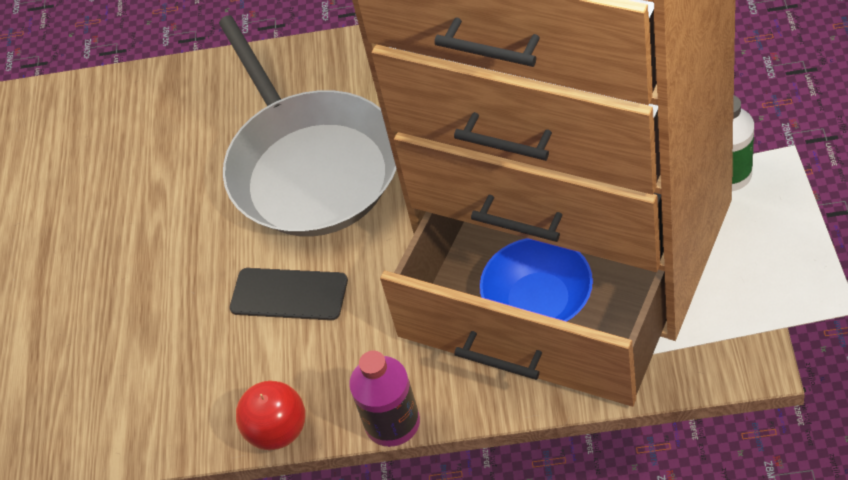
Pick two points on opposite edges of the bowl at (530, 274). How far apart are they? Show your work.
Real size: about 13.2 cm
Endpoints: (488, 263), (590, 291)
Apparent size = sqrt((590 - 488)^2 + (291 - 263)^2) = 106 px
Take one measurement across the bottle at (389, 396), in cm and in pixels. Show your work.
Real size: about 6.5 cm
Endpoints: (357, 407), (411, 389)
Apparent size = sqrt((411 - 357)^2 + (407 - 389)^2) = 57 px
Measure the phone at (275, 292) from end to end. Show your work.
Real size: about 14.5 cm
Endpoints: (234, 290), (343, 296)
Apparent size = sqrt((343 - 234)^2 + (296 - 290)^2) = 109 px
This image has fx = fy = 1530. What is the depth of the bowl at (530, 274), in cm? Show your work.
Depth = focal length * real size / apparent size = 1530 * 13.2 / 106 = 190.5 cm
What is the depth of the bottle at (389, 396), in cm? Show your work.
Depth = focal length * real size / apparent size = 1530 * 6.5 / 57 = 174.5 cm
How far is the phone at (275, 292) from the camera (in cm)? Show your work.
Depth = focal length * real size / apparent size = 1530 * 14.5 / 109 = 203.5 cm
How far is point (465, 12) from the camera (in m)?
1.48
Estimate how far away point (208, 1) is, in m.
3.39
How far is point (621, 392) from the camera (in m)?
1.75
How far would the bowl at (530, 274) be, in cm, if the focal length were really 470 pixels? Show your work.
Depth = focal length * real size / apparent size = 470 * 13.2 / 106 = 58.5 cm
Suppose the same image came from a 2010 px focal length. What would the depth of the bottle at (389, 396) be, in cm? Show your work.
Depth = focal length * real size / apparent size = 2010 * 6.5 / 57 = 229.2 cm
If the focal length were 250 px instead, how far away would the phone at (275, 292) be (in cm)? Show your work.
Depth = focal length * real size / apparent size = 250 * 14.5 / 109 = 33.3 cm
